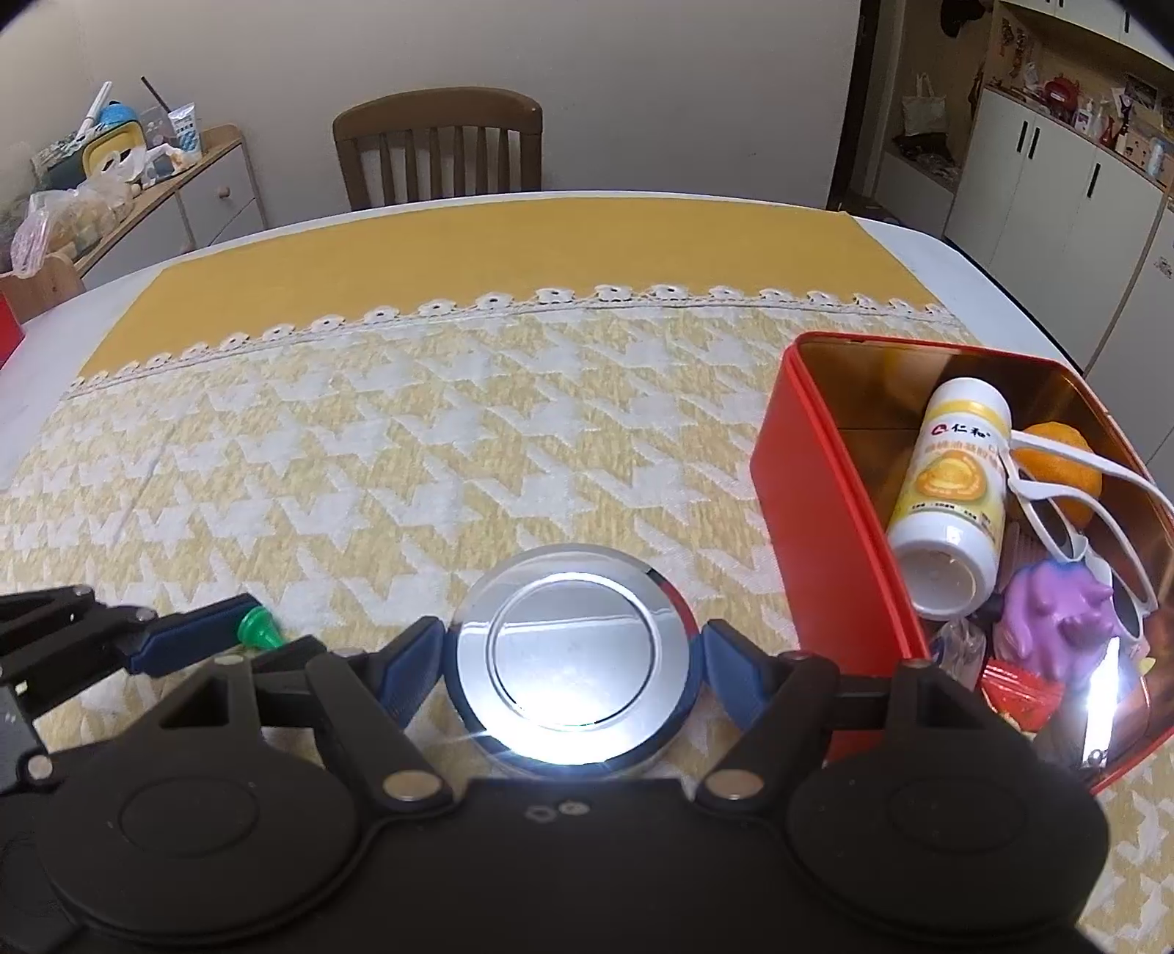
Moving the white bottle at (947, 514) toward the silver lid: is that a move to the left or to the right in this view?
Left
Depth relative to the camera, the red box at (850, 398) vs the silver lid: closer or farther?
Farther
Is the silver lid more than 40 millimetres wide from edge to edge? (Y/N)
Y
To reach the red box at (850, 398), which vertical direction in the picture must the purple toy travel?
Up
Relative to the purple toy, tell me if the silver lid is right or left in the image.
Left
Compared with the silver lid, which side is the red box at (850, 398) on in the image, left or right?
Right
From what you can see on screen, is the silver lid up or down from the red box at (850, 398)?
Down
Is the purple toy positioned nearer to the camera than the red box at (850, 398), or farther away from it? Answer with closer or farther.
Closer
